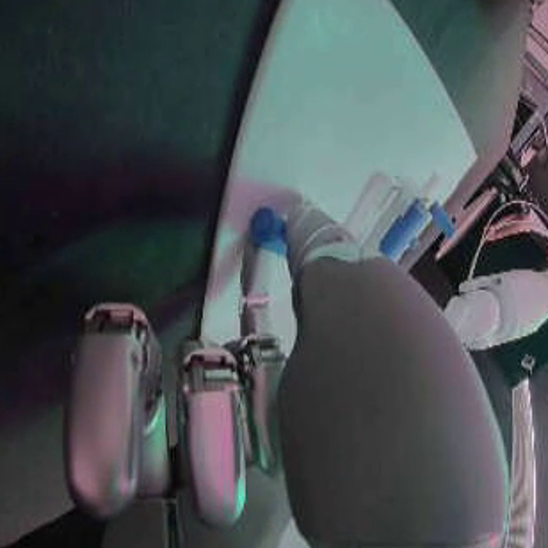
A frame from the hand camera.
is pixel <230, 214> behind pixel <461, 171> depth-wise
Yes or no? no
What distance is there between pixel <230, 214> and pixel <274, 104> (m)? 0.041
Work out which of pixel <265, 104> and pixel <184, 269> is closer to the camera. pixel <265, 104>
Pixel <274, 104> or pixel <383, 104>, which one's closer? pixel <274, 104>
